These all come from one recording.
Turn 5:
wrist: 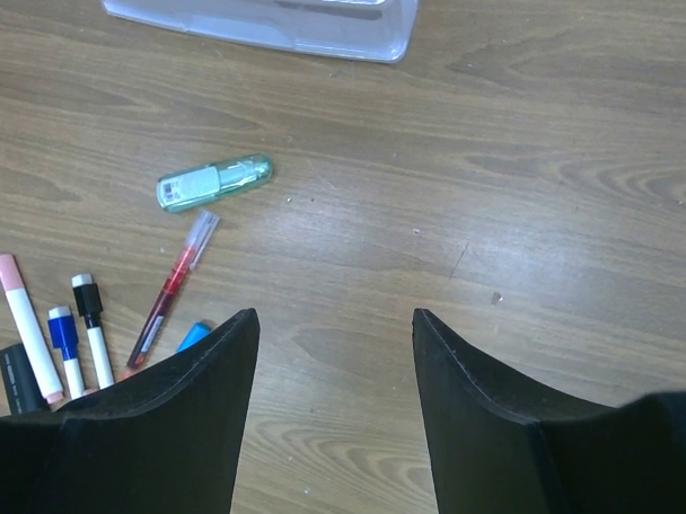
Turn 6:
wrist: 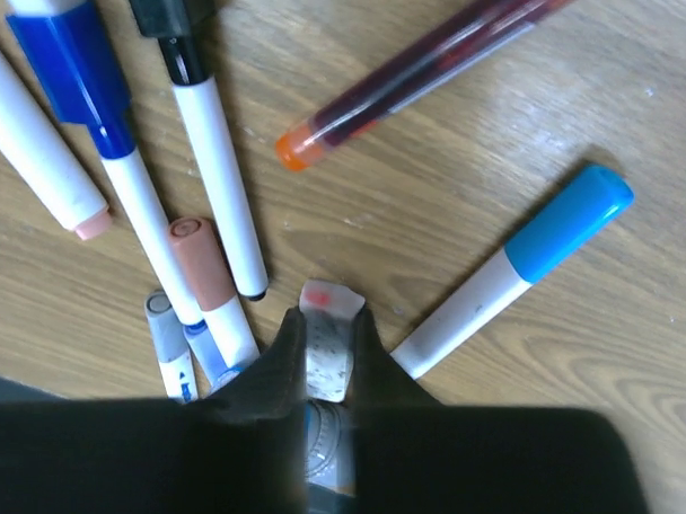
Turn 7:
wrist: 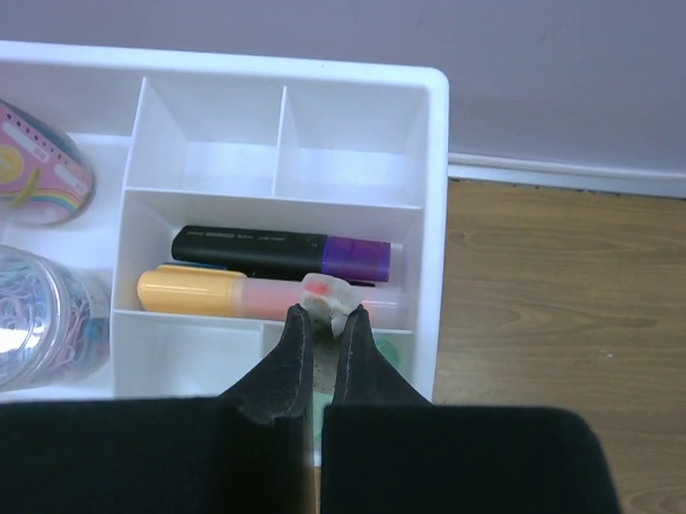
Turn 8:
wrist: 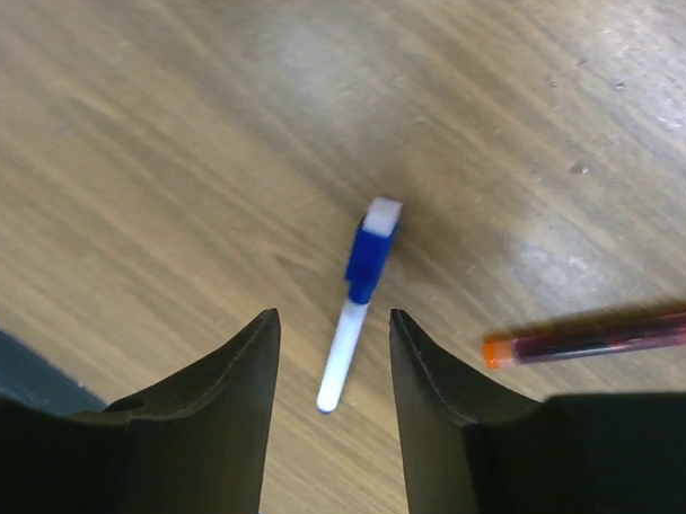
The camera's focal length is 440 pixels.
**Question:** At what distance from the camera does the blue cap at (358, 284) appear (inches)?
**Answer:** 6.1 in

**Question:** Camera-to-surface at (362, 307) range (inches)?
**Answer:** 6.5 in

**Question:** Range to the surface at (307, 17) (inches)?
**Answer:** 5.1 in

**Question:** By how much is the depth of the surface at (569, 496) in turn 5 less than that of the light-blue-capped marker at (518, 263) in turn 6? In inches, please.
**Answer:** 2.5 in

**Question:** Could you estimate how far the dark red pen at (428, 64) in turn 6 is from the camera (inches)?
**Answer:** 3.3 in

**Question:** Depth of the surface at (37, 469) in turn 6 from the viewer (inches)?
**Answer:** 1.2 in

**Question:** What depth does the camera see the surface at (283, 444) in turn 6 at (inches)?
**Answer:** 2.3 in

